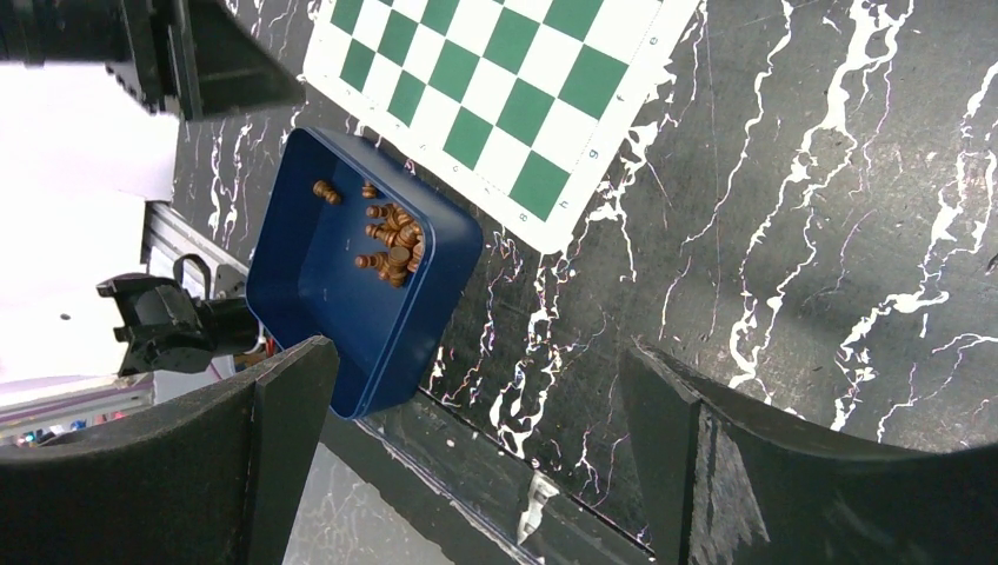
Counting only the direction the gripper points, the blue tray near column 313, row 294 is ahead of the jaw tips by 24 cm.
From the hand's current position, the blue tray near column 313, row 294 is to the left.
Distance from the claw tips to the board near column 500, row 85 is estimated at 27 cm.
